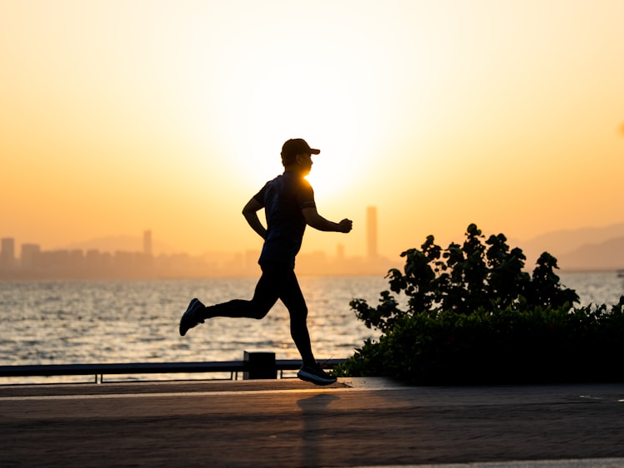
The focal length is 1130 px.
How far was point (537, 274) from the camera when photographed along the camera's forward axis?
18.1 m

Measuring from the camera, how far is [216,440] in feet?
22.8

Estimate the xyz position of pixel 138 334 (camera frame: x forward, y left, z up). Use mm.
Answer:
(77098, 11832, -6853)

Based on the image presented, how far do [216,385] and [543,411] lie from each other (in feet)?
11.6

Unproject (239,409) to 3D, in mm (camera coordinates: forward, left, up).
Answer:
(8334, 533, -1294)

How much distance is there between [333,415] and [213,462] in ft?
6.47

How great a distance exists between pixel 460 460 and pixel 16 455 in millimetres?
2499

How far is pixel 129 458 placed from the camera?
6310 mm

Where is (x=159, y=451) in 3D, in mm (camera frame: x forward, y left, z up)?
(6514, 880, -1254)

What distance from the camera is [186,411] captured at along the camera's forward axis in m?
8.30

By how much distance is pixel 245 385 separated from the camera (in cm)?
1033

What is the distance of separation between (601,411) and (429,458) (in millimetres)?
2386

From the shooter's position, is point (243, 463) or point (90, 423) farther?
point (90, 423)

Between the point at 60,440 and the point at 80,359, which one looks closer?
the point at 60,440

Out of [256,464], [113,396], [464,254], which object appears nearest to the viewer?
[256,464]

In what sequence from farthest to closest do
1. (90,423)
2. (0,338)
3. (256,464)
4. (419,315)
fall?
(0,338) > (419,315) > (90,423) > (256,464)

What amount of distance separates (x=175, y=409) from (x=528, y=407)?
8.66ft

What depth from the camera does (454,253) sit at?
18.4 metres

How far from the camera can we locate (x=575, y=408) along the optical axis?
8356 mm

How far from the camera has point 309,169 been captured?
10.7 meters

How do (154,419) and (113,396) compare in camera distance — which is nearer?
(154,419)

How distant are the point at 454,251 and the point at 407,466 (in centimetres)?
1267

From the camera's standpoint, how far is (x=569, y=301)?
17.6m
